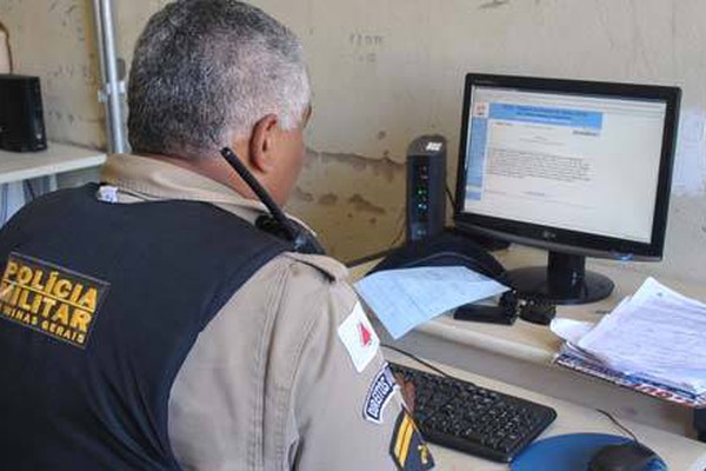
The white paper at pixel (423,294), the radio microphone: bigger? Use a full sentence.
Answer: Regardless of how they appear in the image, the bigger of the white paper at pixel (423,294) and the radio microphone is the white paper.
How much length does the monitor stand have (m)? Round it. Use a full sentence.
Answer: The estimated length of the monitor stand is 0.2 metres.
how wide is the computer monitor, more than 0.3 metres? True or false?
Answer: true
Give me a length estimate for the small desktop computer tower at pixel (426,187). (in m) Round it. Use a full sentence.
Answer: End to end, the small desktop computer tower at pixel (426,187) spans about 0.2 metres.
